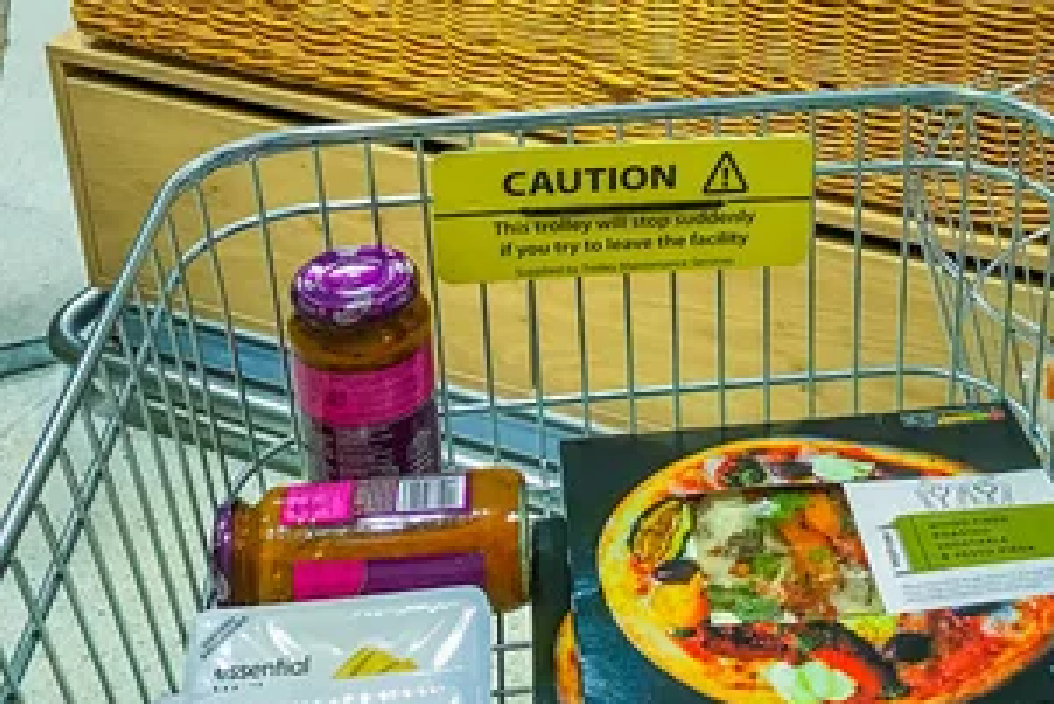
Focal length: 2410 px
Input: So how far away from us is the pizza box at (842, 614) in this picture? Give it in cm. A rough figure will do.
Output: The depth of the pizza box at (842, 614) is 126 centimetres.
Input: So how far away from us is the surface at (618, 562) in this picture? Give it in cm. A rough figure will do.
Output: The depth of the surface at (618, 562) is 130 centimetres.
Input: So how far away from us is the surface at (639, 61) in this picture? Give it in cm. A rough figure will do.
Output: The depth of the surface at (639, 61) is 229 centimetres.
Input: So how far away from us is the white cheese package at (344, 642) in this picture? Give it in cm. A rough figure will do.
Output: The depth of the white cheese package at (344, 642) is 124 centimetres.
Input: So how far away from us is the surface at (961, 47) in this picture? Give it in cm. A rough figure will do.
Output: The depth of the surface at (961, 47) is 211 centimetres.
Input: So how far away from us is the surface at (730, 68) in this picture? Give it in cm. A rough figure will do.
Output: The depth of the surface at (730, 68) is 224 centimetres.
